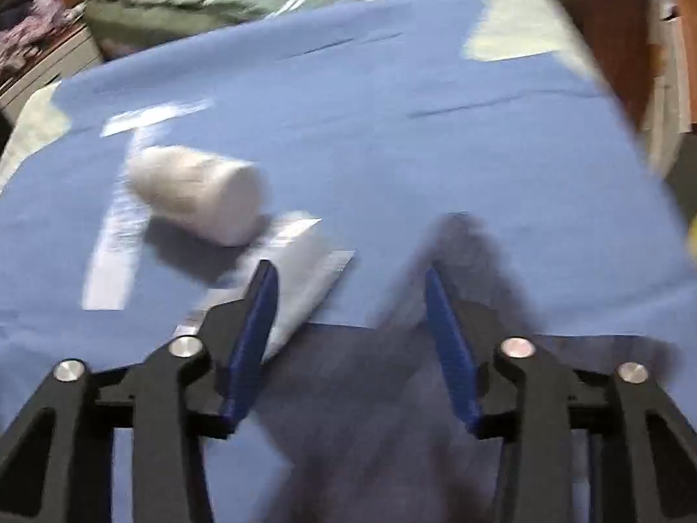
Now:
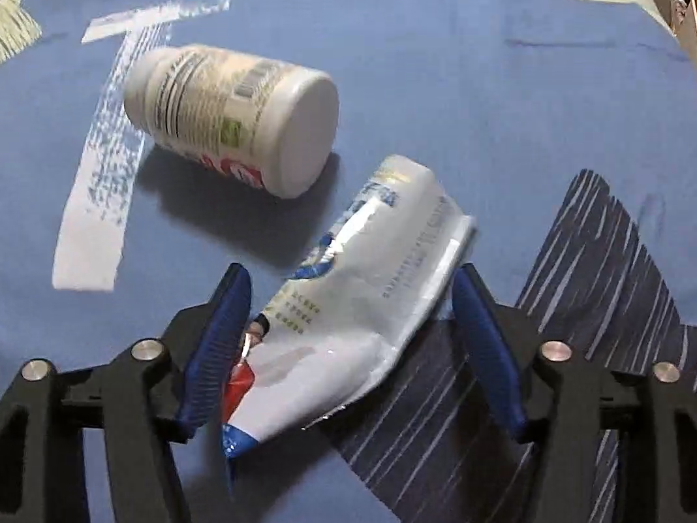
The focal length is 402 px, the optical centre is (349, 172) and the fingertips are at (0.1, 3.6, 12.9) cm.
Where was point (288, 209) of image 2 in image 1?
[237, 254]
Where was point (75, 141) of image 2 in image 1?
[98, 210]
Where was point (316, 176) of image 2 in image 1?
[251, 231]
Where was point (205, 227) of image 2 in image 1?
[185, 267]
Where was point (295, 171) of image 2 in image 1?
[232, 228]
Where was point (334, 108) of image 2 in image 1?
[259, 185]
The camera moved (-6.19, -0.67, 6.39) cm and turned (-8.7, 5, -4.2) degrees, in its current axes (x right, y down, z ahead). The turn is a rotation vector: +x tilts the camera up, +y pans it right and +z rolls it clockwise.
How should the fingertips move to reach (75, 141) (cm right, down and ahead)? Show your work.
Same point in image 1: (98, 210)
Lens distortion: too large to triangulate
Estimated depth ≈ 18.2 cm
Right of the camera ≈ -15.0 cm
Down from the camera ≈ -1.7 cm
Offset = (right, down, depth) − fingertips = (-15.0, -1.7, 18.2) − (0.1, 3.6, 12.9) = (-15.1, -5.3, 5.3) cm
If I closed now, would that point be between the fingertips? no
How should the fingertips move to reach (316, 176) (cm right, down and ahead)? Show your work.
Same point in image 1: (251, 231)
Lens distortion: small
Without the rotation = (251, 231) rotated by (8.7, -5, 4.2) degrees = (212, 162)
Disparity in x = 212 − 316 = -104 px
Pixels from centre = 212 − 349 = -137 px
Depth = (focal length × move right − pixels from centre × move ahead) / disparity = (402 × (-6.19) − (-137) × 6.39) / (-104) = (-2488.38 − (-875.43)) / (-104) = -1612.95 / (-104) = 15.5 cm
Right of the camera = (x − centre x) × depth / focal length = (316 − 349) × 15.5 / 402 = -1.3 cm
Down from the camera = (y − centre y) × depth / focal length = (176 − 172) × 15.5 / 402 = 0.2 cm
Offset = (right, down, depth) − fingertips = (-1.3, 0.2, 15.5) − (0.1, 3.6, 12.9) = (-1.4, -3.4, 2.6) cm
If I closed now, would that point be between the fingertips? no
